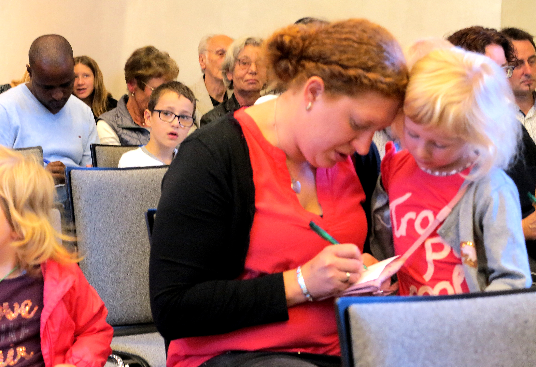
1. Length of the silver bracelet? (in m) Digits only.
0.06
2. Which has the lower depth value, the woman's silver necklace or the black eyeglasses at pixel (172, 116)?
woman's silver necklace
